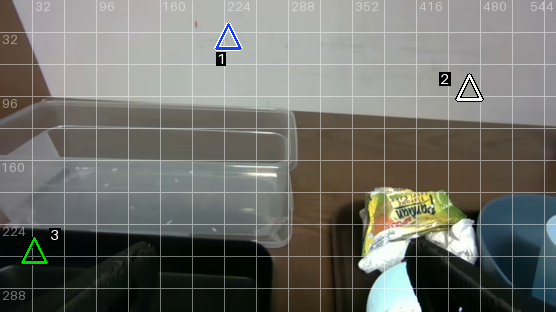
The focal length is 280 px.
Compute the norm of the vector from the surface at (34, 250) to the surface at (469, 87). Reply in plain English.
roughly 719 mm
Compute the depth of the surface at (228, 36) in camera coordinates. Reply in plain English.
I'd estimate 545 mm.
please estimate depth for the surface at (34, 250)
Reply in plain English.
Close to 263 mm.
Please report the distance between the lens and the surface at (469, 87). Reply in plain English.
About 563 mm from the camera.
